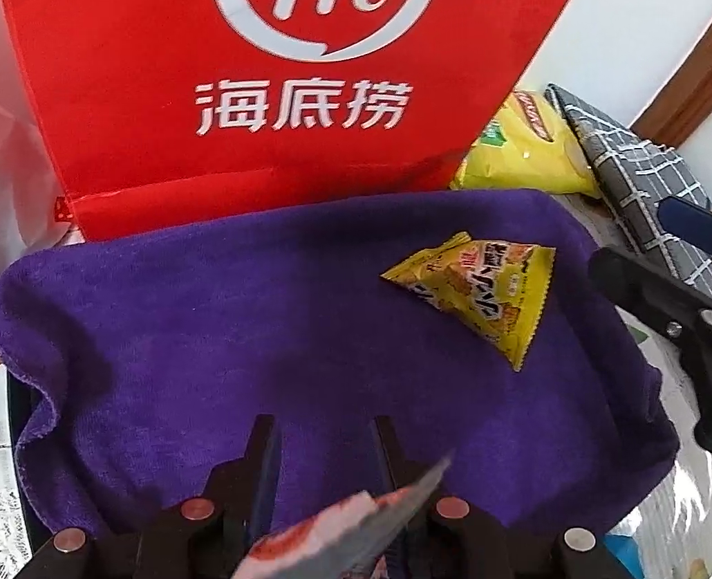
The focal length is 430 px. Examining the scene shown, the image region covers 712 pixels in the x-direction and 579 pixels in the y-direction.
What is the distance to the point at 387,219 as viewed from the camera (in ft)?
0.753

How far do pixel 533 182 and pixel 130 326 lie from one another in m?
0.288

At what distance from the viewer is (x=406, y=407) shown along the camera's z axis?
203mm

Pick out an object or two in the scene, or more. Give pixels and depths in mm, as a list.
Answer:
- pink-and-white snack packet (317, 553): 63 mm
- purple towel (193, 338): 190 mm
- yellow triangular snack packet (483, 297): 208 mm
- red paper bag (317, 13): 132 mm

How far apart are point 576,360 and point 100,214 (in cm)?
28.1

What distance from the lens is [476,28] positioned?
0.156 meters

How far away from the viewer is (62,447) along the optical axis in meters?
0.134

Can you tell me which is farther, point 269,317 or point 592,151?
point 592,151

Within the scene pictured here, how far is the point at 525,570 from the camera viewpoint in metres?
0.063

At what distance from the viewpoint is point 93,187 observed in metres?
0.162

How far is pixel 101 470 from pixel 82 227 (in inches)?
4.56

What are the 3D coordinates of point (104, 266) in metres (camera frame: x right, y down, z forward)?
(-0.115, -0.012, 0.170)

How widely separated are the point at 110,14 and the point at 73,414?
16.0 cm

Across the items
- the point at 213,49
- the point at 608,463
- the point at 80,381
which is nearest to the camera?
the point at 213,49

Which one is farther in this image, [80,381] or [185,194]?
[185,194]

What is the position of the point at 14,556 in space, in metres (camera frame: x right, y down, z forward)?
(-0.150, 0.117, 0.114)

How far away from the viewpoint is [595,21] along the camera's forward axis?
30.7 cm

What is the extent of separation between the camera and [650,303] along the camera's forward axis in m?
0.110
